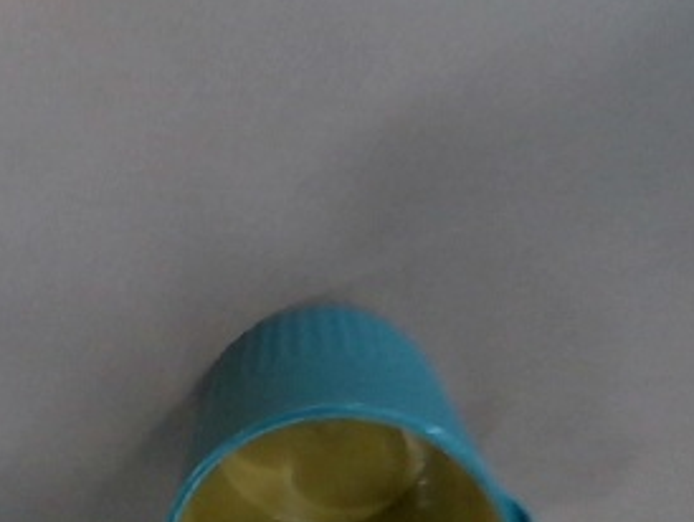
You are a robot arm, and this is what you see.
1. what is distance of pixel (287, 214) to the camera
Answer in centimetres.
29.5 centimetres
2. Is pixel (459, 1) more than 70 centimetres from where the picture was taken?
no
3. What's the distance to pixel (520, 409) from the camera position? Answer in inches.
12.3 inches
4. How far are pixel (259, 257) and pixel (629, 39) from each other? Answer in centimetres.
12.6 centimetres
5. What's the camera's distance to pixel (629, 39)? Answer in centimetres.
29.1 centimetres
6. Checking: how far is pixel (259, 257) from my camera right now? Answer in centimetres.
29.7 centimetres
